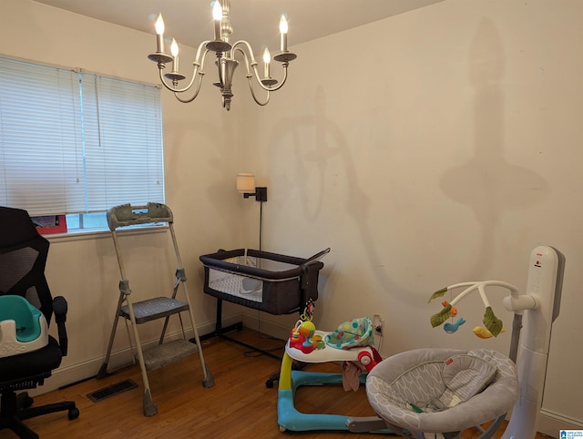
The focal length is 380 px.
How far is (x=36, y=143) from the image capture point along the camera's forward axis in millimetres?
2396

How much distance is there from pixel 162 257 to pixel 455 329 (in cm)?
227

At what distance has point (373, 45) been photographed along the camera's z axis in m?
2.66

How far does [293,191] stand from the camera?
322 centimetres

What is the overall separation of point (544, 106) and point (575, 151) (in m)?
0.29

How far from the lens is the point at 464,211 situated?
233 centimetres

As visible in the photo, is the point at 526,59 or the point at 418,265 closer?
the point at 526,59

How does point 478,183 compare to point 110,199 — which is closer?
point 478,183

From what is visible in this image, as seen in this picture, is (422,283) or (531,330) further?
(422,283)

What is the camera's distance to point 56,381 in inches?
99.6

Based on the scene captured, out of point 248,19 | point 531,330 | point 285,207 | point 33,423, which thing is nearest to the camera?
point 531,330

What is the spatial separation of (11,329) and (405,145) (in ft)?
8.08

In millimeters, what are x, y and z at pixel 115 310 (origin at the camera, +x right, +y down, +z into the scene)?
(-1298, 668, 2803)

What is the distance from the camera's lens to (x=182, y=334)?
10.7 feet

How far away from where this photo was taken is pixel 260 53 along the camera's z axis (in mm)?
3287

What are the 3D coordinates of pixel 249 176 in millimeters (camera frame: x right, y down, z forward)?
(-365, -372, 3275)

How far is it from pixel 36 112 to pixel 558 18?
3021 mm

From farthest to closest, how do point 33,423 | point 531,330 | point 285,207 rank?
point 285,207
point 33,423
point 531,330

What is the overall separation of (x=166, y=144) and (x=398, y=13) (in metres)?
1.93

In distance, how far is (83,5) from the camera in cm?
239

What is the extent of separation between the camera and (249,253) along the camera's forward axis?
3449 millimetres

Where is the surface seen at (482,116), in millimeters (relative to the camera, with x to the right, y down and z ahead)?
(1121, -607, 2234)

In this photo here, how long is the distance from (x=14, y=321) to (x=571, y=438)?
114 inches
